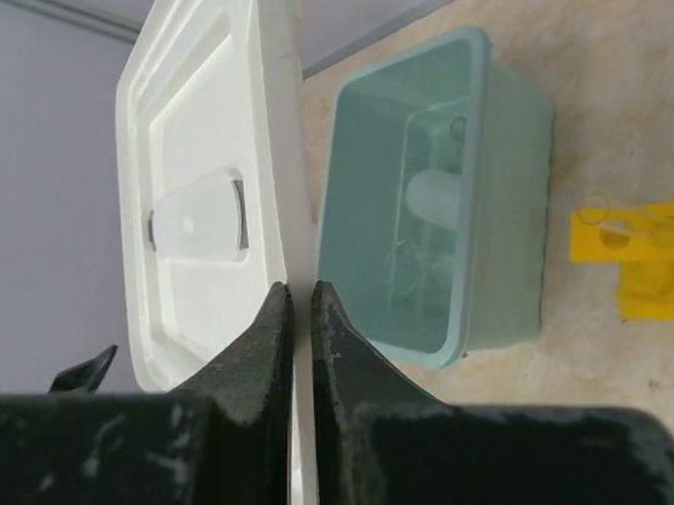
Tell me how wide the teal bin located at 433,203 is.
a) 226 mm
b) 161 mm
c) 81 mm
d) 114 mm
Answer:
a) 226 mm
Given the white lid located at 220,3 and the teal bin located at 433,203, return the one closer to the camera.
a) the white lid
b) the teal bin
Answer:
a) the white lid
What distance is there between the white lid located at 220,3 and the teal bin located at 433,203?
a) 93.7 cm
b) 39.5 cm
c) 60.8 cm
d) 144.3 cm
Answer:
b) 39.5 cm
